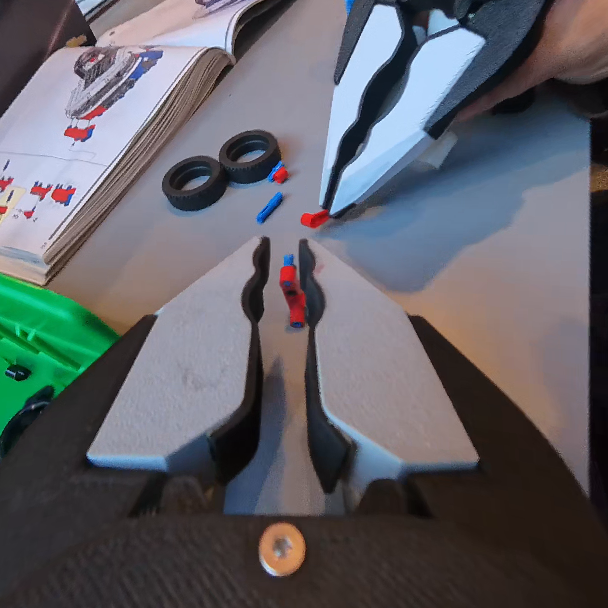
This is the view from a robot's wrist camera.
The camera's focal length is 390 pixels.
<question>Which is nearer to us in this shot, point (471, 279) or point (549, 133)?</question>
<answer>Point (471, 279) is closer to the camera.</answer>
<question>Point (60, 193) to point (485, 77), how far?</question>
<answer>It's about 27.2 cm.</answer>
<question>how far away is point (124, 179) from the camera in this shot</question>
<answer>It's about 27.9 cm away.</answer>
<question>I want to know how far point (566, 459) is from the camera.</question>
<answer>15.0 cm, roughly.</answer>
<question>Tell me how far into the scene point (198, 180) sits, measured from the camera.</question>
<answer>Depth: 27.3 cm.</answer>
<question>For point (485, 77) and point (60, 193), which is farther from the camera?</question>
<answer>Point (60, 193) is further away.</answer>
